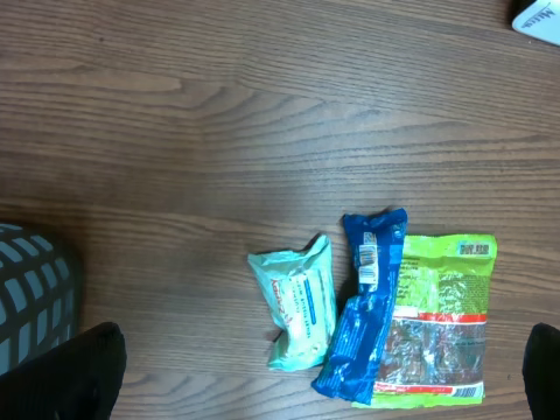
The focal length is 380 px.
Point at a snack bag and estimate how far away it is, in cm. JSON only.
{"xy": [292, 273], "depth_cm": 34.1}
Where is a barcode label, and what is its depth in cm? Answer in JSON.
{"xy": [469, 249], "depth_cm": 39.1}
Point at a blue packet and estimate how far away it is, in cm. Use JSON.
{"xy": [376, 233], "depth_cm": 35.1}
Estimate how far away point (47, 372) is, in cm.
7.3
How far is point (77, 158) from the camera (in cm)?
33.6
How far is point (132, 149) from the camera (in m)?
0.342
